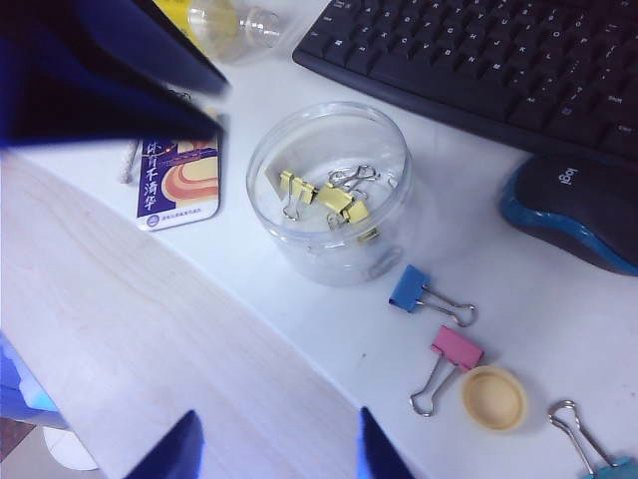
Along the camera's viewing axis, the spot at pixel [432, 196] is 31.3 cm out.
Along the camera's viewing axis, the spot at pixel [85, 61] is 15.4 cm out.
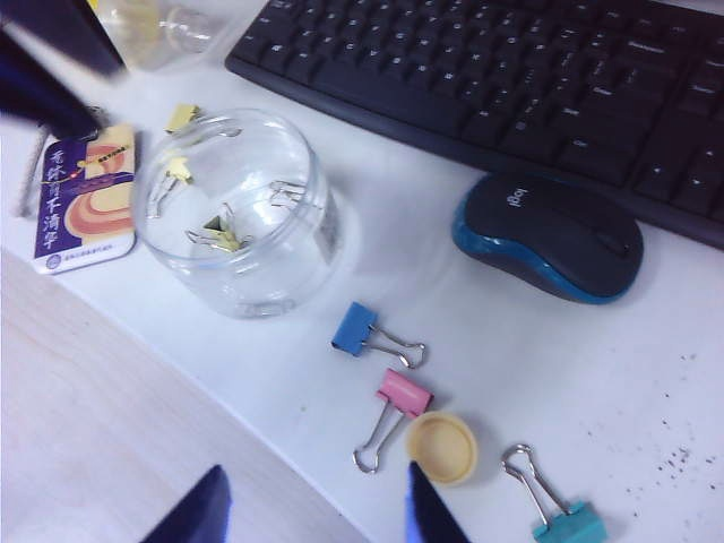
Along the camera's viewing axis, the spot at pixel [558, 345] is 26.1 cm out.
Along the camera's viewing axis, the spot at pixel [666, 29] is 30.8 cm out.
